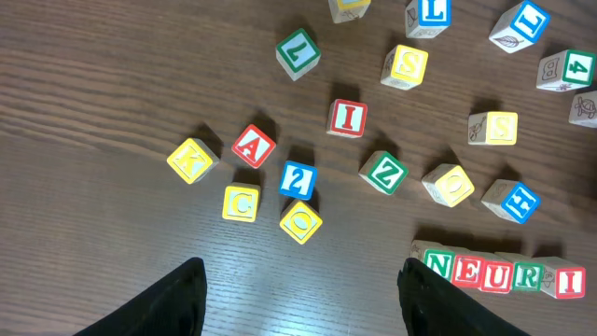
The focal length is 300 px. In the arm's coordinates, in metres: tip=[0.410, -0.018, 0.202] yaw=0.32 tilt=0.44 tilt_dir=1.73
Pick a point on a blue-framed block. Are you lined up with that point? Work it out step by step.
Blue-framed block: at (293, 192)
Where the gripper would land: (283, 196)
Error right in the image ≈ 0.008 m
Error up in the image ≈ 0.007 m
Image right, in the arm's axes = (cos(yaw), sin(yaw)) = (cos(0.32), sin(0.32)) = (0.949, 0.315)
Image up, in the arm's axes = (-sin(yaw), cos(yaw)) = (-0.315, 0.949)
Move = error right · image right + error up · image up = 0.008 · (0.949, 0.315) + 0.007 · (-0.315, 0.949) = (0.005, 0.009) m
Target = tip + move = (0.410, -0.018) + (0.005, 0.009) = (0.415, -0.009) m
Length of the move = √(0.005² + 0.009²) = 0.010 m
Lined up (within 0.02 m)? 0.010 < 0.02, so yes
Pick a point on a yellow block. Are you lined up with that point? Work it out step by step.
Yellow block: at (301, 222)
Where the gripper would land: (283, 196)
Error right in the image ≈ 0.016 m
Error up in the image ≈ -0.020 m
Image right, in the arm's axes = (cos(yaw), sin(yaw)) = (cos(0.32), sin(0.32)) = (0.949, 0.315)
Image up, in the arm's axes = (-sin(yaw), cos(yaw)) = (-0.315, 0.949)
Move = error right · image right + error up · image up = 0.016 · (0.949, 0.315) + (-0.020) · (-0.315, 0.949) = (0.021, -0.014) m
Target = tip + move = (0.410, -0.018) + (0.021, -0.014) = (0.431, -0.032) m
Length of the move = √(0.021² + (-0.014)²) = 0.025 m
Lined up (within 0.02 m)? 0.025 ≥ 0.02, so no
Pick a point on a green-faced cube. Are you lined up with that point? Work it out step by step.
Green-faced cube: at (384, 172)
Where the gripper would land: (283, 196)
Error right in the image ≈ 0.091 m
Error up in the image ≈ 0.027 m
Image right, in the arm's axes = (cos(yaw), sin(yaw)) = (cos(0.32), sin(0.32)) = (0.949, 0.315)
Image up, in the arm's axes = (-sin(yaw), cos(yaw)) = (-0.315, 0.949)
Move = error right · image right + error up · image up = 0.091 · (0.949, 0.315) + 0.027 · (-0.315, 0.949) = (0.078, 0.054) m
Target = tip + move = (0.410, -0.018) + (0.078, 0.054) = (0.488, 0.036) m
Length of the move = √(0.078² + 0.054²) = 0.095 m
Lined up (within 0.02 m)? 0.095 ≥ 0.02, so no
